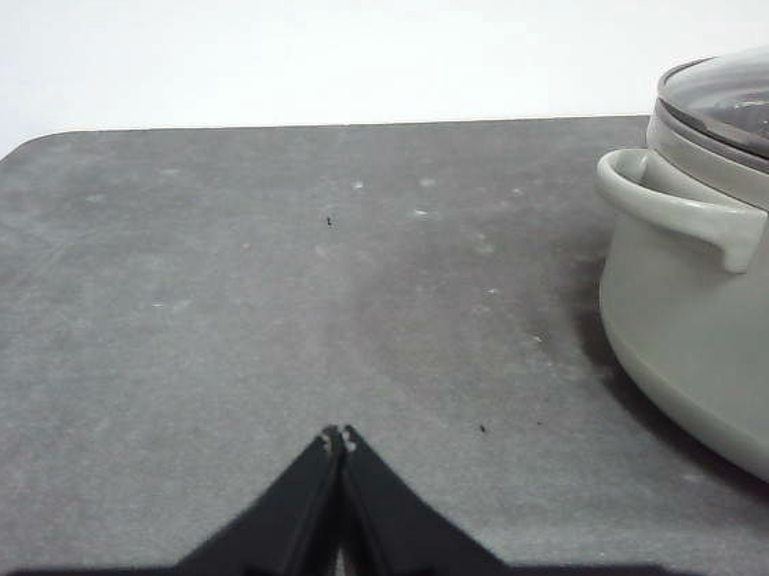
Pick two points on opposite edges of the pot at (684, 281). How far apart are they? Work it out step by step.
Actual span ≈ 18.0 cm
Edge pixels: (682, 66), (682, 426)
Apparent span = 426 - 66 = 360 px
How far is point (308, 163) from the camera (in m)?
0.637
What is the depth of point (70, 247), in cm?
47.9
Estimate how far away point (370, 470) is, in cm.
10.8
